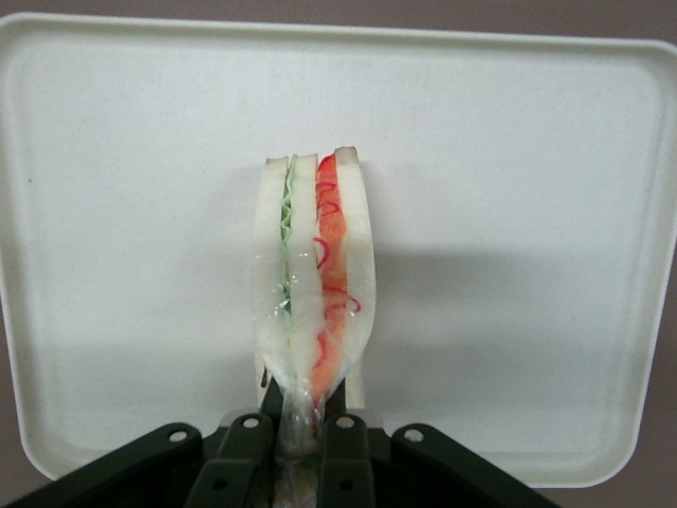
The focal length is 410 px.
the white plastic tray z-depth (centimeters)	23.3
